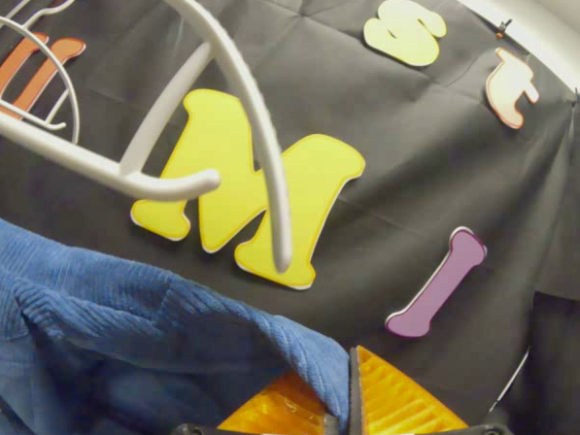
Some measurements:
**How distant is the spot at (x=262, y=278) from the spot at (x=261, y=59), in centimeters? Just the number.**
46.2

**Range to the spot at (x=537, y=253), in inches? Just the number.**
23.8

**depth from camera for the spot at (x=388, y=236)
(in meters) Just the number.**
0.548

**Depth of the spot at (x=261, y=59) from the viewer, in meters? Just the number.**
0.535

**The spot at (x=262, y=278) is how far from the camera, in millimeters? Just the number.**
520

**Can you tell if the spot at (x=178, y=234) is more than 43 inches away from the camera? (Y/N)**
N

